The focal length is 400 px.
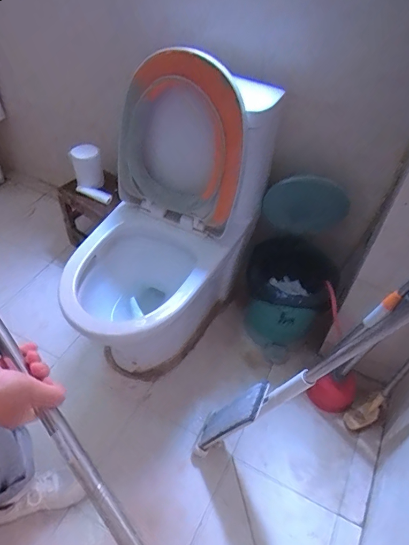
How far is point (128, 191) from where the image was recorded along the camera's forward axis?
1.126 m

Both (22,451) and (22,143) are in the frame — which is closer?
(22,451)

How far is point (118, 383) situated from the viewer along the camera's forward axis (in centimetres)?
125.8

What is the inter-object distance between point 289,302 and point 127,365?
53.7 centimetres

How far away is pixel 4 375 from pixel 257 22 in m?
1.056

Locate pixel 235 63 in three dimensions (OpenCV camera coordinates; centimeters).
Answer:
(9.2, -61.3, 118.2)

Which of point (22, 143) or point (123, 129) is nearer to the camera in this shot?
point (123, 129)

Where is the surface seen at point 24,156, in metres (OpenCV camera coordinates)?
(-0.815, -0.526, 1.824)

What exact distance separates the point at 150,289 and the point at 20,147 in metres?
1.098

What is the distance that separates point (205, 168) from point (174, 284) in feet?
1.175

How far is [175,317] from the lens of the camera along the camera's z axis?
1.332 meters

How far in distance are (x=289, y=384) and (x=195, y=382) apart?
52.4 centimetres

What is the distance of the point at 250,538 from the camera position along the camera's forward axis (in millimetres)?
990

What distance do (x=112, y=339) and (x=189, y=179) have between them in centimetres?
56.9

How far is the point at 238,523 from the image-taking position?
3.304ft

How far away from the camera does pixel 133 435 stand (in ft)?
3.839

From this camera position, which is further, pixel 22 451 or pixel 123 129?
pixel 123 129

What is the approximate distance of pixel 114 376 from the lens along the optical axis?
1.266 m

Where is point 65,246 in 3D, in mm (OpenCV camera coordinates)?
(-552, -103, 1596)

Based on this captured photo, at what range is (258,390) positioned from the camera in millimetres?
878

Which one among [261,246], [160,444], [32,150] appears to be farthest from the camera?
[32,150]

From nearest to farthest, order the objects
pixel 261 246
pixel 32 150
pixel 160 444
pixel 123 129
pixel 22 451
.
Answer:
1. pixel 22 451
2. pixel 123 129
3. pixel 160 444
4. pixel 261 246
5. pixel 32 150

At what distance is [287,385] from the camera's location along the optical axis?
30.44 inches
